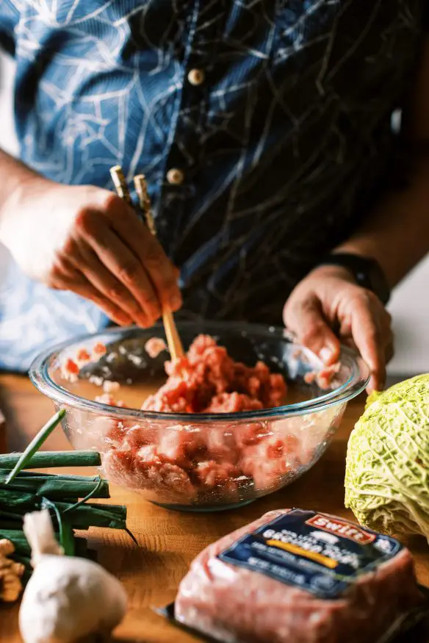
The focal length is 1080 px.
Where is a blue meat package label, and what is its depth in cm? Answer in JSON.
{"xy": [312, 552], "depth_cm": 61.4}
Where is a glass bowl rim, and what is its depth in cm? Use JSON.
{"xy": [196, 417], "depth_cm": 70.8}
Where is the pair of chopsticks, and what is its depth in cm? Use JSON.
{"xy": [151, 225], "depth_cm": 86.8}
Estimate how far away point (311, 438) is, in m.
0.765
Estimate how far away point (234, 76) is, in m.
0.963
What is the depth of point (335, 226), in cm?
107.5
